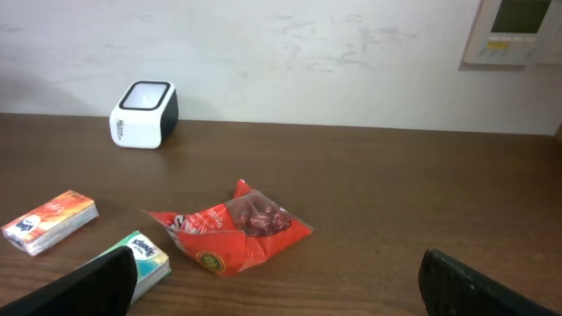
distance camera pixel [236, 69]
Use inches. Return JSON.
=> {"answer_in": 23.7}
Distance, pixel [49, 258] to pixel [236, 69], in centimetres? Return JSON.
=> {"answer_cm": 44.2}
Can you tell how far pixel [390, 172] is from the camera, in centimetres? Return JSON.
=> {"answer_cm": 47.3}
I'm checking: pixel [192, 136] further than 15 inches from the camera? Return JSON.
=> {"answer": true}
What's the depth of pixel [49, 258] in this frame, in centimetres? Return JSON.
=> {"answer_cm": 29.7}
